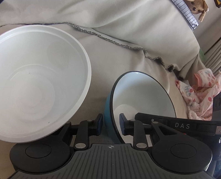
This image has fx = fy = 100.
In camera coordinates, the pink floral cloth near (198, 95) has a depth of 42.8 centimetres.
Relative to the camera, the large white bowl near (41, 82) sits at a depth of 14.3 centimetres.
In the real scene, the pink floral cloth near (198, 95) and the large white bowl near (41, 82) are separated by 68.1 centimetres, point to point.
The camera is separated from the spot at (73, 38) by 11.3 centimetres.
